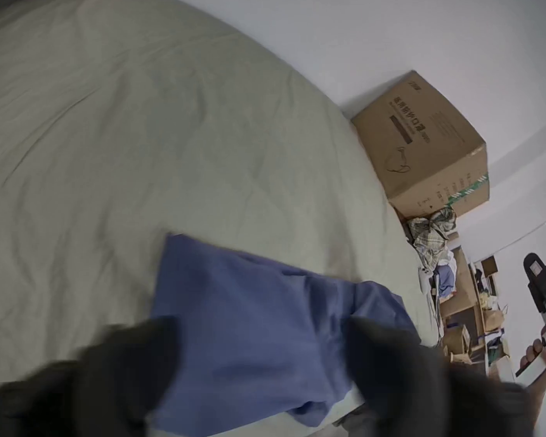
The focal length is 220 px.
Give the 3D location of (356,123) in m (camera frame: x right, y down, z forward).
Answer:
(0.474, -0.535, 1.116)

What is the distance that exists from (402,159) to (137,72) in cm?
97.3

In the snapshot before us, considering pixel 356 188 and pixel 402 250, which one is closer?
pixel 356 188

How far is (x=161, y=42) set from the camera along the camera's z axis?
0.316 m

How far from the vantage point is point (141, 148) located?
8.00 inches

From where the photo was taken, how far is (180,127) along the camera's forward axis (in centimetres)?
25.5

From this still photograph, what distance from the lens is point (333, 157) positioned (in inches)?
22.77

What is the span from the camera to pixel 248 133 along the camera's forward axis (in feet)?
1.147

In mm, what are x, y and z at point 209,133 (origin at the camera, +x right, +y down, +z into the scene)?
(-89, -121, 288)

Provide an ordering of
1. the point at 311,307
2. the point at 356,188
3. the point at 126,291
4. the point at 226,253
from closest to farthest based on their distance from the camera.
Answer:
the point at 126,291, the point at 226,253, the point at 311,307, the point at 356,188

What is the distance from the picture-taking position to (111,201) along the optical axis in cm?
16.1

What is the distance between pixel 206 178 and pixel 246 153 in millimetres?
99

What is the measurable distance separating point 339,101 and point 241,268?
46.11 inches

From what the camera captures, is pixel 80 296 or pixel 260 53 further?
pixel 260 53

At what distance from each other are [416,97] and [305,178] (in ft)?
3.058

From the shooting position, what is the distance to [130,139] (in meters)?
0.198

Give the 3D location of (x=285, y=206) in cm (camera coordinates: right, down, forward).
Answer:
(1.9, -1.8, 32.7)

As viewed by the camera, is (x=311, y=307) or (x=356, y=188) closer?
(x=311, y=307)

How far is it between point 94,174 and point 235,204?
0.161m

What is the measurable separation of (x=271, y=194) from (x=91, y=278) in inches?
9.73

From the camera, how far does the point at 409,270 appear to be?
669 mm

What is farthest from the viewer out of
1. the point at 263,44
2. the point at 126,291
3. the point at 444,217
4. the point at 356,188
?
the point at 444,217

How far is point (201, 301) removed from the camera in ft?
0.569
